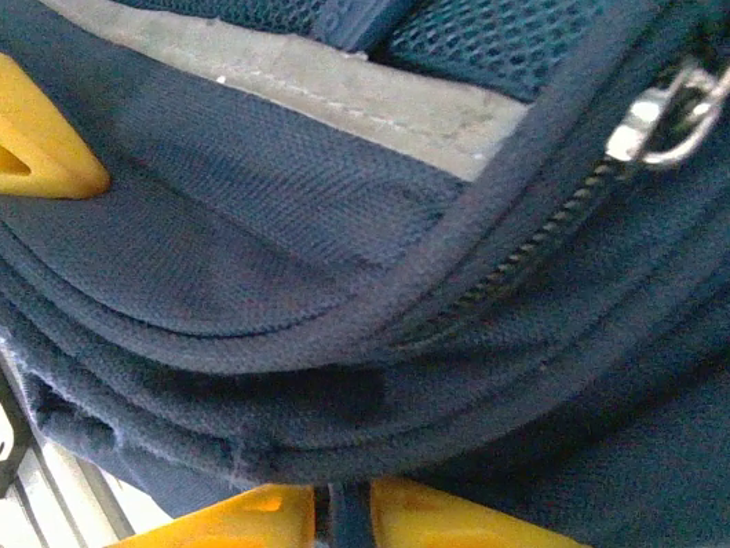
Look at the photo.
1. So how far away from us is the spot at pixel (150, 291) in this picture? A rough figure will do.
75 millimeters
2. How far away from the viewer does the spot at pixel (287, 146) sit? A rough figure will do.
80 millimeters
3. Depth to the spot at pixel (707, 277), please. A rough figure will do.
63 millimeters
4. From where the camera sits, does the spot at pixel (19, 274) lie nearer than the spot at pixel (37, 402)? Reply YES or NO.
YES
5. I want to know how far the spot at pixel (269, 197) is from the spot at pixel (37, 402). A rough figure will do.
89 millimeters
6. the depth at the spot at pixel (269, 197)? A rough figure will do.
81 millimeters
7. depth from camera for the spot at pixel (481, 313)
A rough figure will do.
65 millimeters
